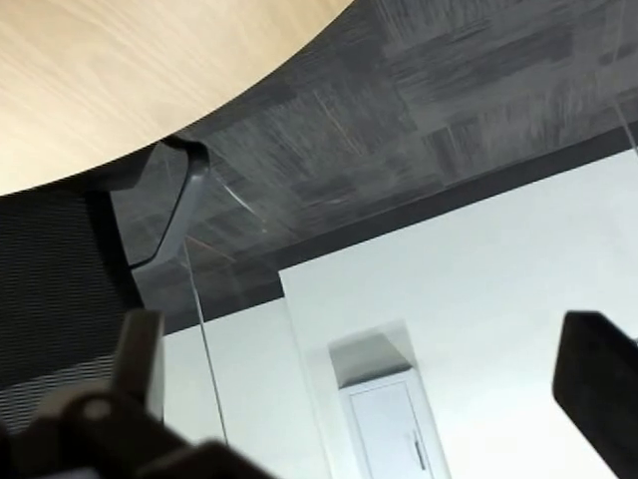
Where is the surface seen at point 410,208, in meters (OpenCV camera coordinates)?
(0.413, -0.145, 3.502)

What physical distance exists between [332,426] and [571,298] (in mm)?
1176

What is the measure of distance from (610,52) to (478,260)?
112.8 centimetres

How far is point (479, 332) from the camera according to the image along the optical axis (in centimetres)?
331.8

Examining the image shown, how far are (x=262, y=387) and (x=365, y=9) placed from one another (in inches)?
86.00

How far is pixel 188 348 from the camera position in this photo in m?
3.805

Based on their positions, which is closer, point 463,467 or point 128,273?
point 128,273

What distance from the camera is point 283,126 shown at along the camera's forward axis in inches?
94.30

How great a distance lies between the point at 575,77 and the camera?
264.6 cm

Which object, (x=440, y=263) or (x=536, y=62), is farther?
(x=440, y=263)

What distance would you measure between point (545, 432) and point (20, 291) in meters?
2.507

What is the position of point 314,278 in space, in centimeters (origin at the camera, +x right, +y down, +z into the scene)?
(-2.9, 19.3, 359.5)

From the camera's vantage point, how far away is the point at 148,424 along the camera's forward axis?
109mm

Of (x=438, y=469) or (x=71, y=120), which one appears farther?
(x=438, y=469)

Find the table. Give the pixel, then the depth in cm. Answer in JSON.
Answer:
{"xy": [26, 43], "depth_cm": 54.6}

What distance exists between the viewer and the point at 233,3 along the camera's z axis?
1.887ft

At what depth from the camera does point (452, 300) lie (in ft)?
11.091

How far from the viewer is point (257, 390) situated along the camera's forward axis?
3.611m
